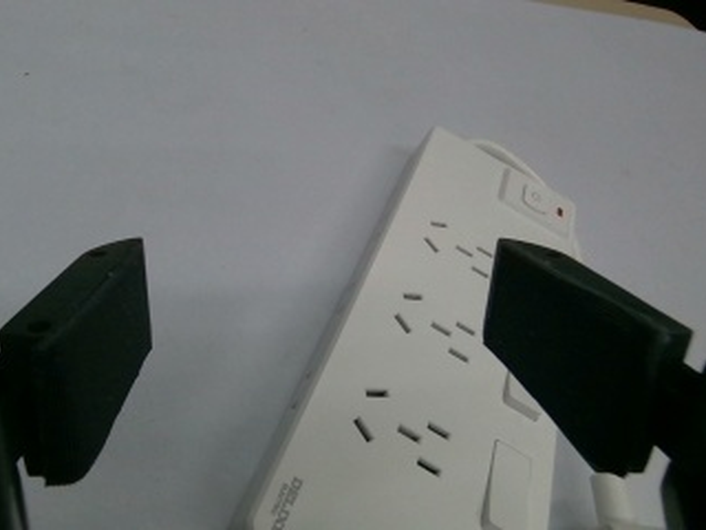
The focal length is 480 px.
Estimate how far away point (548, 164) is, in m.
0.308
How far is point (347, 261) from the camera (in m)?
0.218
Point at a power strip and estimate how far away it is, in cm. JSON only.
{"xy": [415, 440], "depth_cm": 15.2}
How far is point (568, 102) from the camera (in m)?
0.362
